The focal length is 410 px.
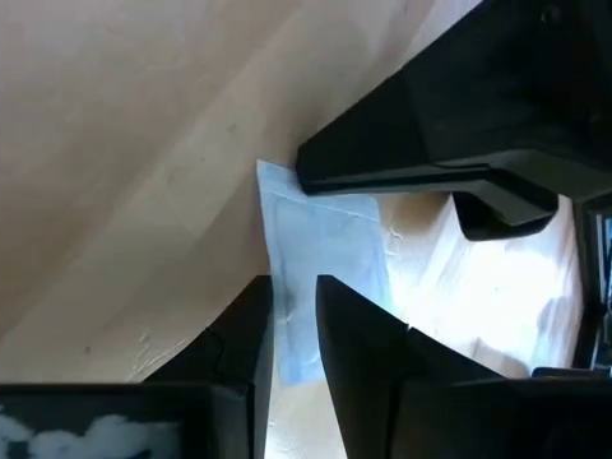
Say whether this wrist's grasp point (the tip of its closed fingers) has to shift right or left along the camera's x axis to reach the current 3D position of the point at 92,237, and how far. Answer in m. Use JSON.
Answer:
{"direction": "left", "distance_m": 0.041}

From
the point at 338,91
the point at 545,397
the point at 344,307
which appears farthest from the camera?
the point at 338,91

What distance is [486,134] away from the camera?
107 millimetres

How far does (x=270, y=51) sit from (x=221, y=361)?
8.3cm

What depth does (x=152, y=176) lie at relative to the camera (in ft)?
0.284

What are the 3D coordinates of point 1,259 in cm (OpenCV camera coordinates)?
(-5.2, 0.5, 6.6)

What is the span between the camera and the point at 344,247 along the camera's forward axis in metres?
0.146

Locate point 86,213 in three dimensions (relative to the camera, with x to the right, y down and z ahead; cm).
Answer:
(-4.2, -0.3, 7.6)

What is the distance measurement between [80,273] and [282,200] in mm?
59

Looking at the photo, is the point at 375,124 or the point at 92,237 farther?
the point at 375,124

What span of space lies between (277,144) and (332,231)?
0.123 feet

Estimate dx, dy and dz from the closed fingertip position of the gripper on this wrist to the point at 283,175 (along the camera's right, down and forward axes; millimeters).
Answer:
(-6, -34, 9)

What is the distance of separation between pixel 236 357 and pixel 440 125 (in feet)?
0.261

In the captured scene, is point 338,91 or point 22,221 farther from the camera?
point 338,91

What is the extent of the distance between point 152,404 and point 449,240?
205 millimetres

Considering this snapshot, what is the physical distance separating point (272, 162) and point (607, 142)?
0.080 metres

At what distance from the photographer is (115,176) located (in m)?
0.080

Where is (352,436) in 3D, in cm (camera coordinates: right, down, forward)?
(0.9, 4.0, 8.1)

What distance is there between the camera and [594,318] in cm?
58.2

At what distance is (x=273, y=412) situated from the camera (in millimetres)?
125

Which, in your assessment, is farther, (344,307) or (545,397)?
(344,307)

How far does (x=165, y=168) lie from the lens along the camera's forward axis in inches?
3.49

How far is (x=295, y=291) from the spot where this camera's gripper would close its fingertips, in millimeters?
18

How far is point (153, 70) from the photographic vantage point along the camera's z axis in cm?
8.4

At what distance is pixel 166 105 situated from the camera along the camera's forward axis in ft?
0.287

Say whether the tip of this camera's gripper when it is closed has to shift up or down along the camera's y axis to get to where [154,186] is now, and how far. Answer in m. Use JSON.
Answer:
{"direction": "up", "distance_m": 0.028}

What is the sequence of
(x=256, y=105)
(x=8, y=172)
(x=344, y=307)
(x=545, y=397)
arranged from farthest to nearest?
1. (x=256, y=105)
2. (x=344, y=307)
3. (x=8, y=172)
4. (x=545, y=397)
